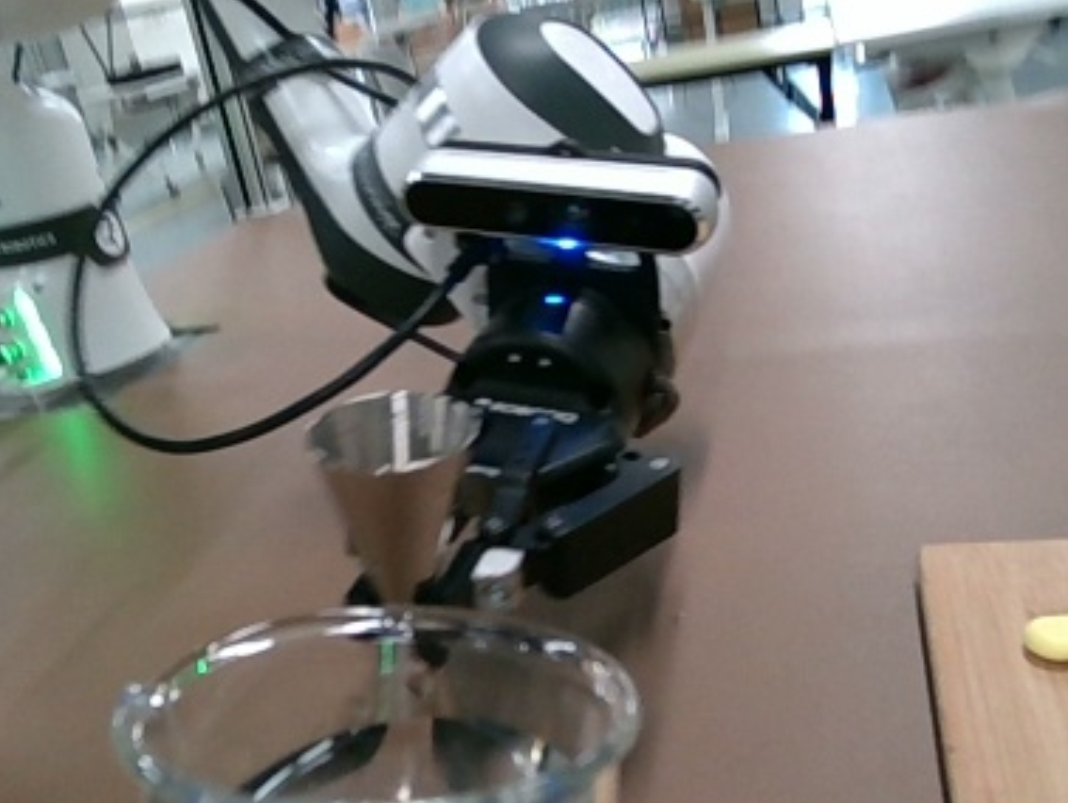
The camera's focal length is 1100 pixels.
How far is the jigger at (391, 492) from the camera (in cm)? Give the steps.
Physical size ≈ 3.9 cm
Endpoints: (323, 471), (447, 510)
Size in pixels = √((447 - 323)² + (510 - 471)²) = 130 px
Distance = focal length × physical size / size in pixels = 1100 × 3.9 / 130 = 33.0 cm
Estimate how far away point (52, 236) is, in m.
0.932
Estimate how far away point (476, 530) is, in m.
0.361
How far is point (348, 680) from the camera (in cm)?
16.0
